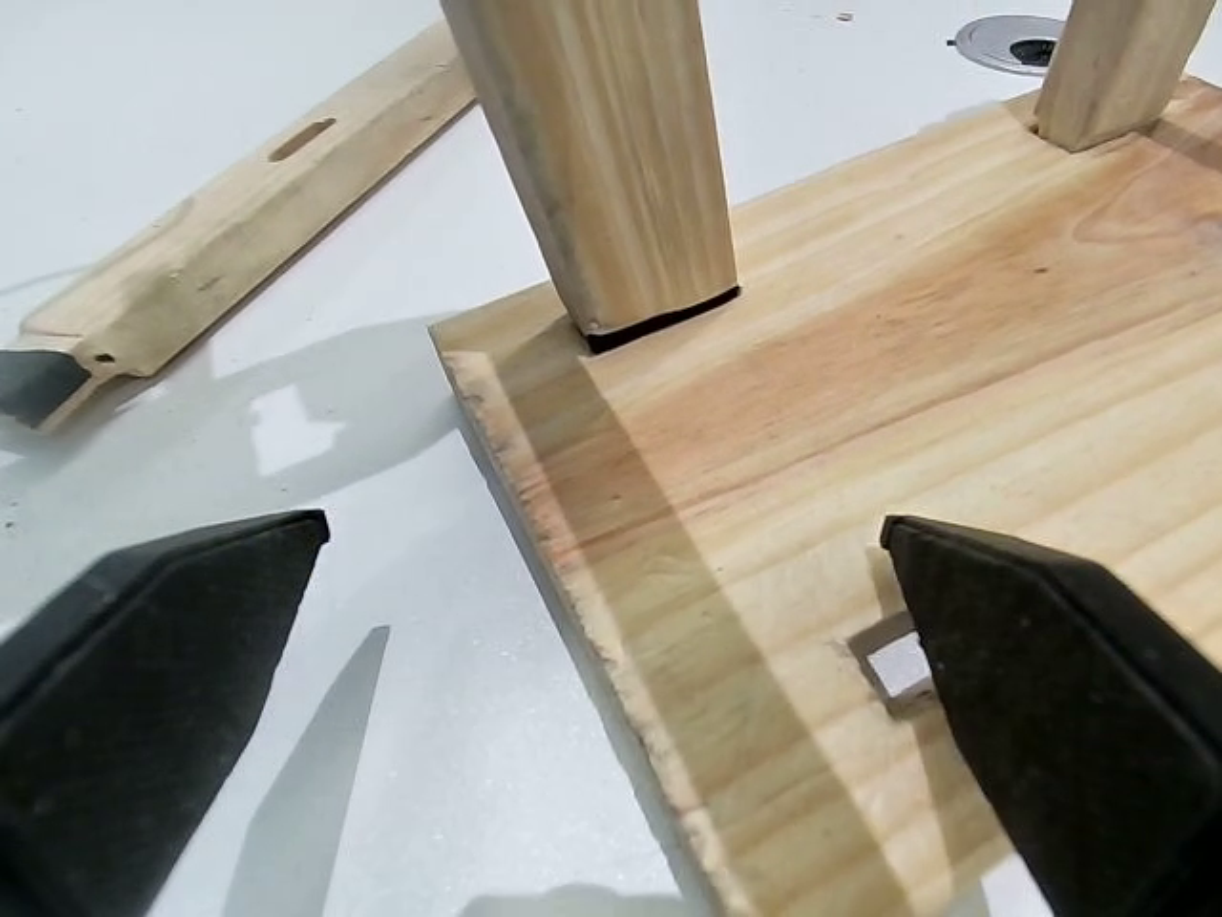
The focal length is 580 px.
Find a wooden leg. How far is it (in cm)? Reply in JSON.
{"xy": [592, 86], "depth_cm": 10.5}
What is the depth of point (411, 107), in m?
0.234
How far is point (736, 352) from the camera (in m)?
0.137
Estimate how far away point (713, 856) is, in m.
0.083
